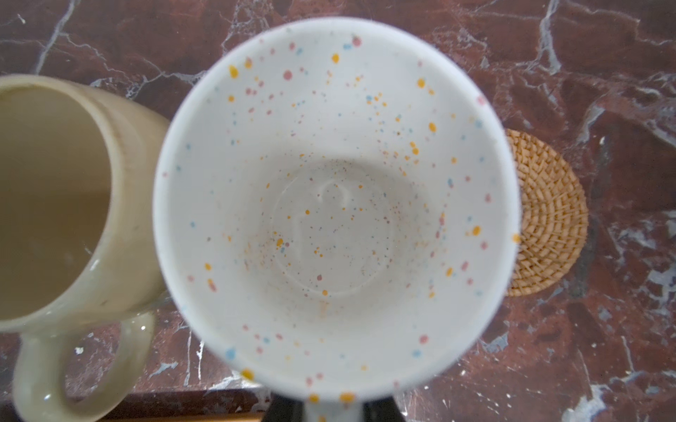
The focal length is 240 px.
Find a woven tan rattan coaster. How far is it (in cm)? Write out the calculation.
Pixel: (545, 215)
Edge pixels: (547, 143), (548, 287)
Apparent span = sqrt((548 - 547)^2 + (287 - 143)^2) = 144 px
Actual span ≈ 9.1 cm
Distance from the camera = focal length * actual span / apparent span = 240 * 9.1 / 144 = 15.2 cm
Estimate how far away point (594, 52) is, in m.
0.174
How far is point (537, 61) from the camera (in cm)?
17.6
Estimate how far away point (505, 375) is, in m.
0.154
